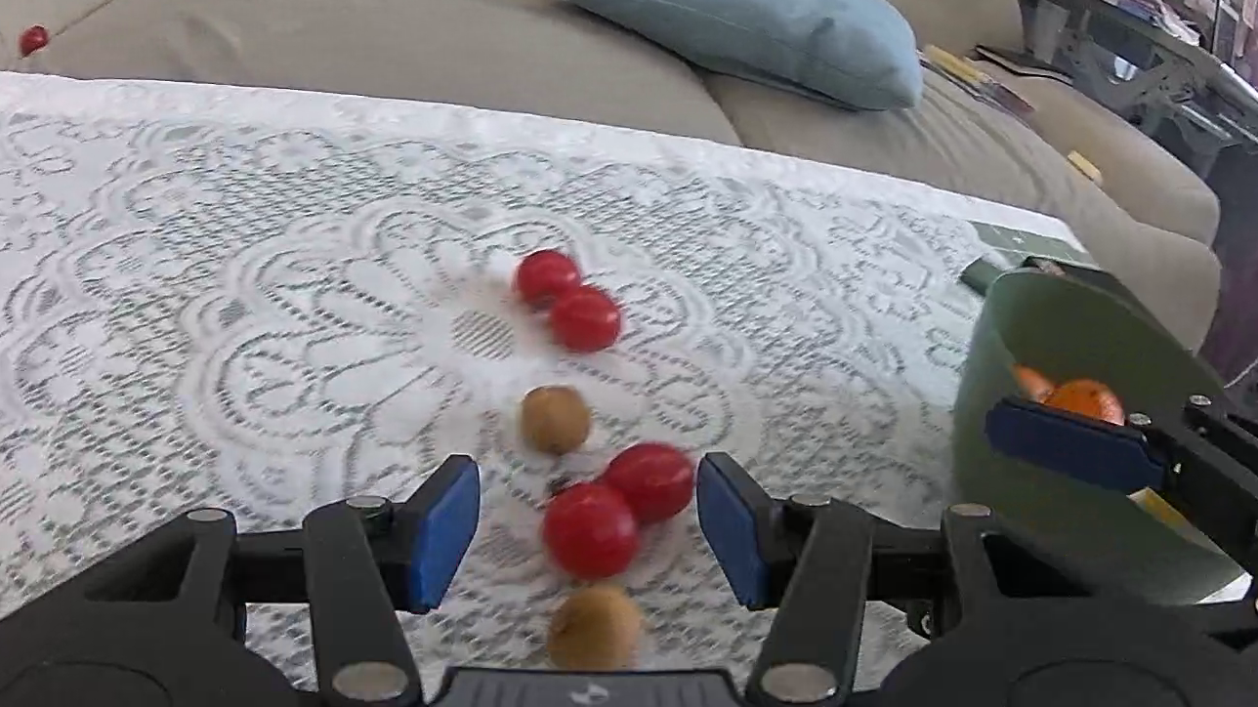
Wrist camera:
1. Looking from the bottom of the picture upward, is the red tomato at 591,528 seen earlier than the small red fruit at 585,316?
Yes
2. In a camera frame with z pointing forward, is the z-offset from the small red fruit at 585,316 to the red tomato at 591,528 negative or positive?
Negative
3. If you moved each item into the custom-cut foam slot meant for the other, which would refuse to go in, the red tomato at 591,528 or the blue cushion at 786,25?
The blue cushion
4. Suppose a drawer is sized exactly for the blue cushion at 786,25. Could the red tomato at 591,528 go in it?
Yes
